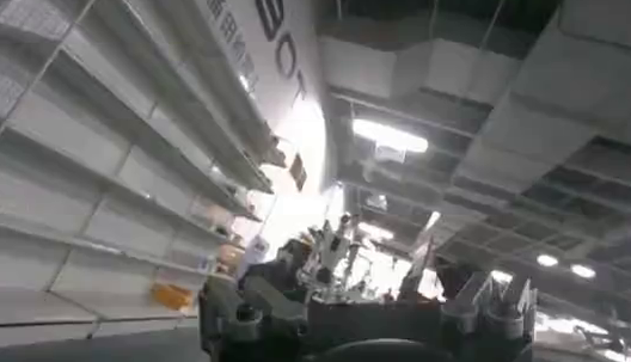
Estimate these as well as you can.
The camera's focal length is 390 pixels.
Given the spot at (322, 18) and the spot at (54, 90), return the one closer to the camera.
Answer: the spot at (54, 90)
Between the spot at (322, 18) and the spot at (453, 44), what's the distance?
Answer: approx. 1.5m
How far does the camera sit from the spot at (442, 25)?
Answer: approx. 4.0m
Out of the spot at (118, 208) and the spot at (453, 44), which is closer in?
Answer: the spot at (118, 208)
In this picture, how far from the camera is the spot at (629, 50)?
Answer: approx. 2.5m
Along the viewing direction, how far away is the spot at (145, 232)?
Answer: approx. 2.6m
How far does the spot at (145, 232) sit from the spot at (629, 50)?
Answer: approx. 3.5m
